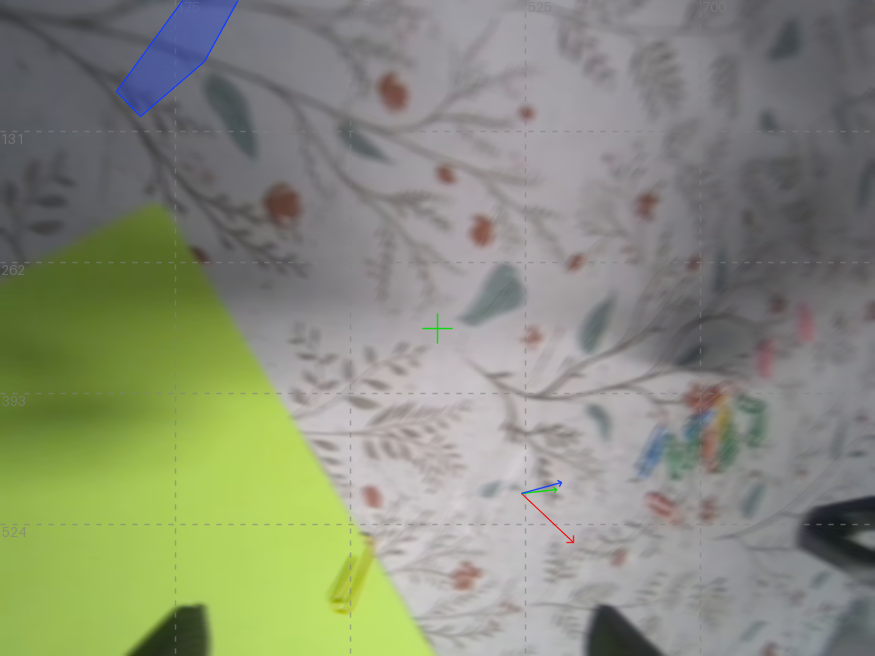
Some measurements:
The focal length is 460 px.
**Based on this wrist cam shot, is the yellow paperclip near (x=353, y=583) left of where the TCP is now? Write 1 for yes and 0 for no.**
1

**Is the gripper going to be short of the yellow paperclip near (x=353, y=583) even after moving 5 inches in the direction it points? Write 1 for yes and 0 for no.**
0

